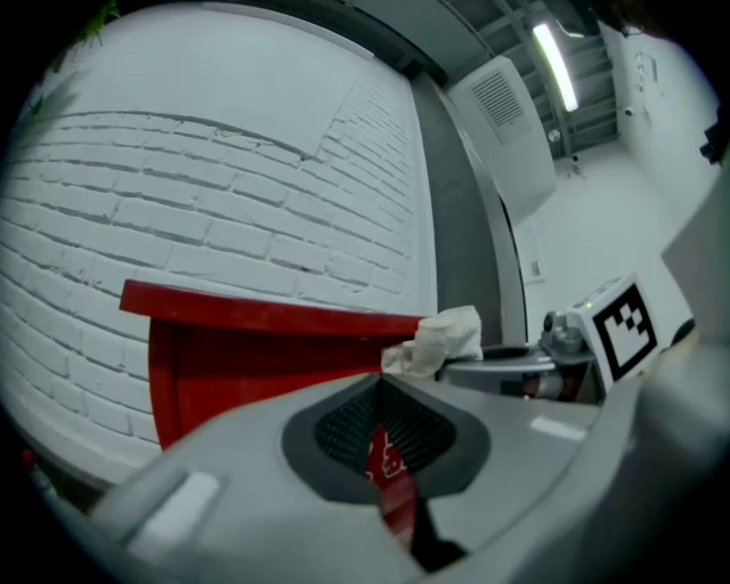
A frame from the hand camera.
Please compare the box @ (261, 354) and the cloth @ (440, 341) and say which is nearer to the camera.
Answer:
the box
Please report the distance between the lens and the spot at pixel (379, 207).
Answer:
0.501 m
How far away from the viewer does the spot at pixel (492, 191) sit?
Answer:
0.599 m
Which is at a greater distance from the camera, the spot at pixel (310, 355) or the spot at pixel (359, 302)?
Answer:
the spot at pixel (359, 302)
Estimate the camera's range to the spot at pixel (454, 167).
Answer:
0.547 m
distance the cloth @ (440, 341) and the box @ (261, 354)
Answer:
0.137 m
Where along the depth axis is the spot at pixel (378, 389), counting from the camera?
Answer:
0.099 m
